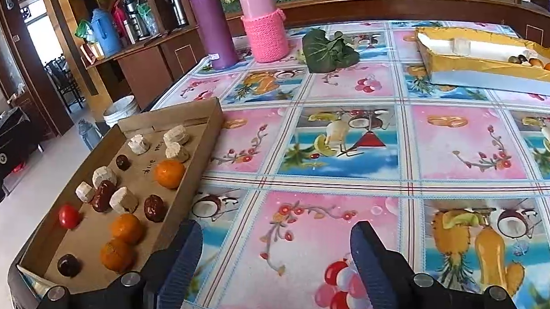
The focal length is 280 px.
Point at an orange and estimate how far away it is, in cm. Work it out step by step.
Pixel: (168, 171)
Edge pixels: (163, 186), (174, 159)
Size in the image = √((174 - 163)² + (186 - 159)²) = 29 px
Actual size ≈ 3.2 cm
Depth = focal length · actual size / size in the image = 280 · 3.2 / 29 = 30.9 cm
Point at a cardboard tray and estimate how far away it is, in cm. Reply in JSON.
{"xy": [193, 115], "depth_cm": 39.8}
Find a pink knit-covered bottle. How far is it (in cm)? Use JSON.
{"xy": [262, 22], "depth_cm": 49.3}
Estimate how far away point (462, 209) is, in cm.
19.4
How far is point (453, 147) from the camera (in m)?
0.250
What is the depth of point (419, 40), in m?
0.390
